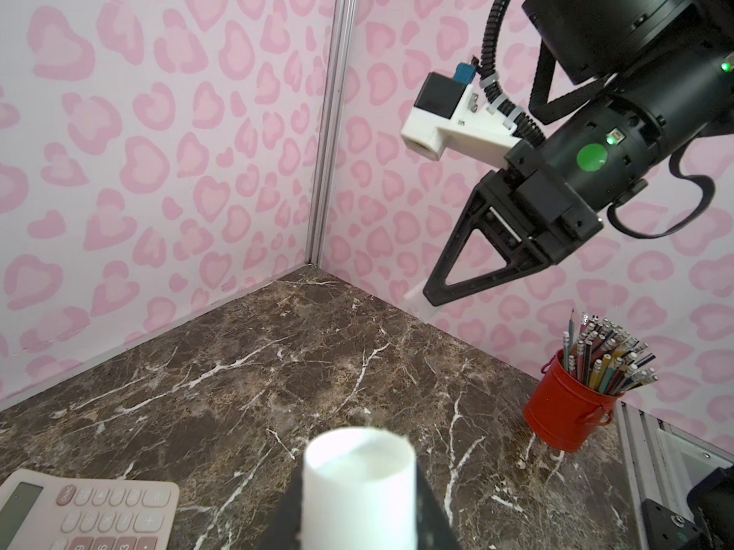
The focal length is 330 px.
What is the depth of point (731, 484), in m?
0.32
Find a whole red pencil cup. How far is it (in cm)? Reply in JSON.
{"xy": [563, 412], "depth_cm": 48.5}
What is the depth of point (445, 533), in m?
0.07
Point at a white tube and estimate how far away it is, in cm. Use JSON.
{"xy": [357, 506], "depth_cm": 5.8}
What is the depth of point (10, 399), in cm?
40.6
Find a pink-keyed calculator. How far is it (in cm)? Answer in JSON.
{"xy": [56, 531], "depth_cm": 28.9}
